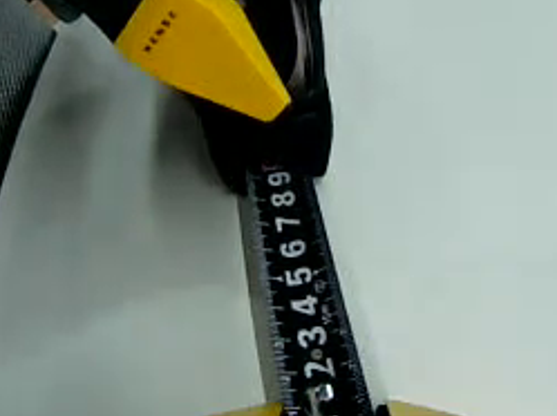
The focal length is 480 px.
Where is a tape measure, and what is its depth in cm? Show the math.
Location: (289, 253)
Edge pixels: (265, 316), (341, 296)
Size in pixels = sqrt((341 - 265)^2 + (316 - 296)^2) = 79 px
True size ≈ 2.2 cm
Depth = focal length * true size / size in pixels = 480 * 2.2 / 79 = 13.4 cm
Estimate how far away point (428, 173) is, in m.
0.18
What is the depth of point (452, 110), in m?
0.20
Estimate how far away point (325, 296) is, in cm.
13.3
